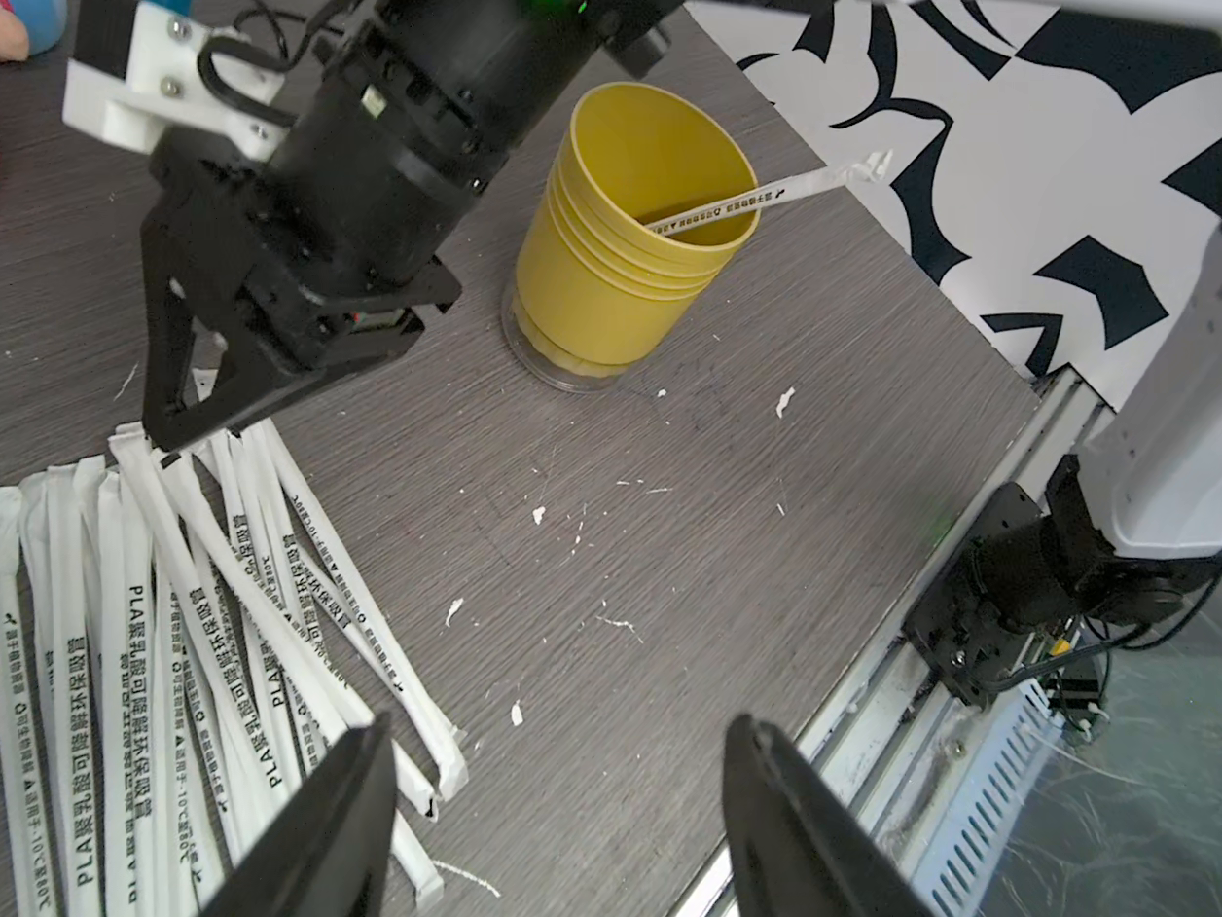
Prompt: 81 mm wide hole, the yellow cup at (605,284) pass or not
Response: No

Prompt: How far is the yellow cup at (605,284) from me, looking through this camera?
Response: 36.0 cm

